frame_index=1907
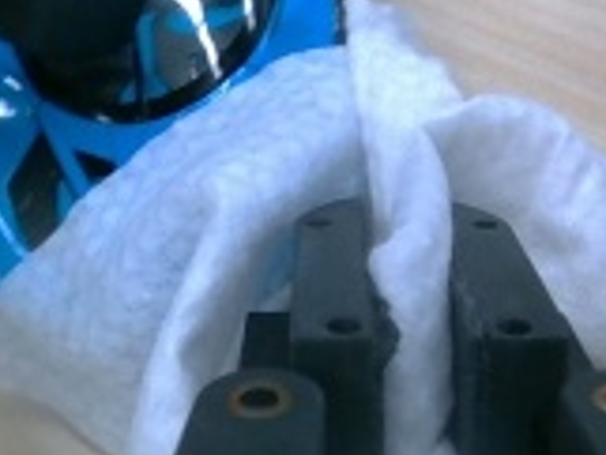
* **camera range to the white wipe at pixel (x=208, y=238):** 89 mm.
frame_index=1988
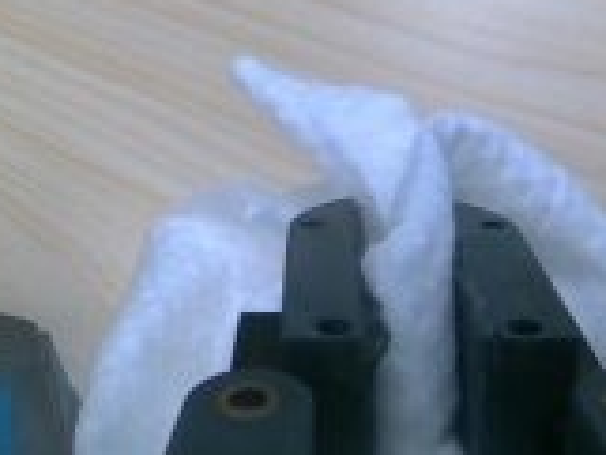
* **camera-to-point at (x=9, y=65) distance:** 250 mm.
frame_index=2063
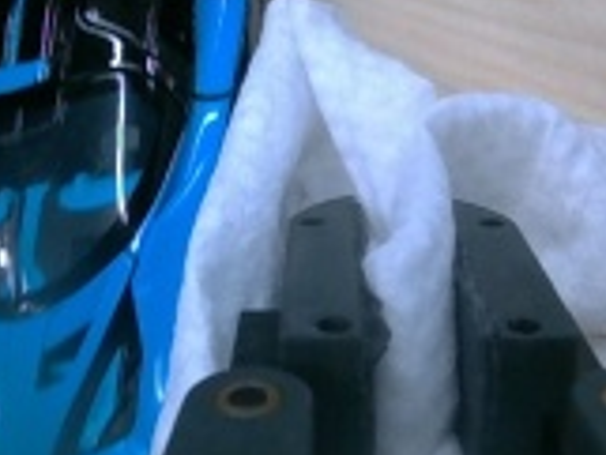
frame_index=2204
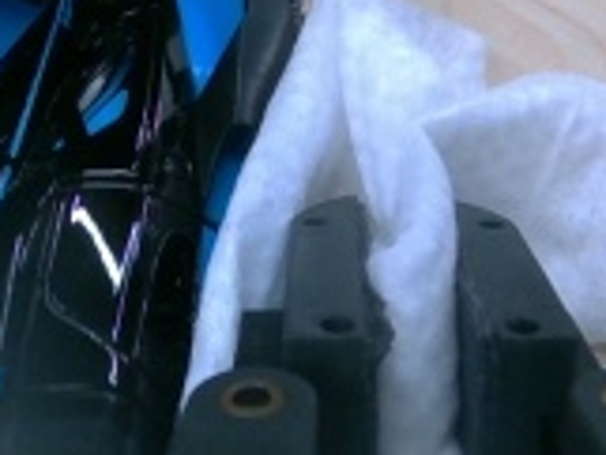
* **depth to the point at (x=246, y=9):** 106 mm.
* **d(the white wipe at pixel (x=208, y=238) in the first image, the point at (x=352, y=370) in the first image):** 25 mm.
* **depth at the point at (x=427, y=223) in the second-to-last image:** 85 mm.
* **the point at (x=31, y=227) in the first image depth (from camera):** 97 mm.
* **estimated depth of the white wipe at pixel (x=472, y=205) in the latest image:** 93 mm.
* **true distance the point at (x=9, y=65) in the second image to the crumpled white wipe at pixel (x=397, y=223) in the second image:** 199 mm.
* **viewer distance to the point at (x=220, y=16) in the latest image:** 116 mm.
